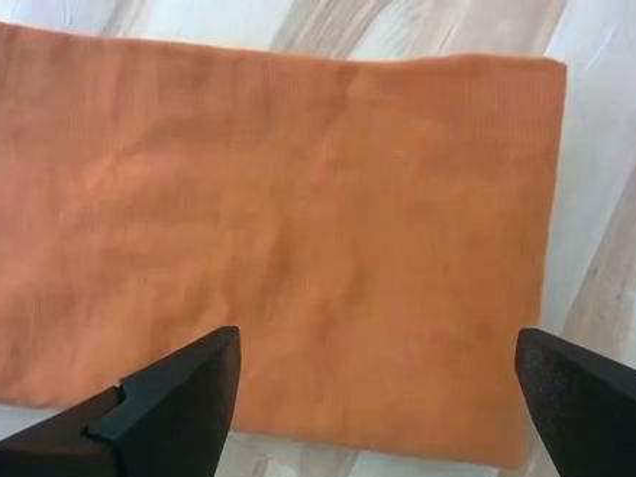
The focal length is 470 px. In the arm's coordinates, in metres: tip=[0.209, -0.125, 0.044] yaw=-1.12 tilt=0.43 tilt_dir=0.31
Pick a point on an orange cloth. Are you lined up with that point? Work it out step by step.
Orange cloth: at (203, 218)
Spot straight below the gripper: (362, 336)
Error right in the picture: about -0.051 m
Error up in the picture: about 0.037 m
Picture right, in the arm's axes = (cos(yaw), sin(yaw)) = (cos(-1.12), sin(-1.12)) = (0.436, -0.900)
Picture up, in the arm's axes = (-sin(yaw), cos(yaw)) = (0.900, 0.436)
Move = error right * picture right + error up * picture up = -0.051 * (0.436, -0.900) + 0.037 * (0.900, 0.436) = (0.011, 0.062) m
New position = tip + move = (0.209, -0.125) + (0.011, 0.062) = (0.220, -0.063) m
Length of the move = sqrt(0.011^2 + 0.062^2) = 0.063 m
Lined up (within 0.02 m)? 0.063 >= 0.02, so no
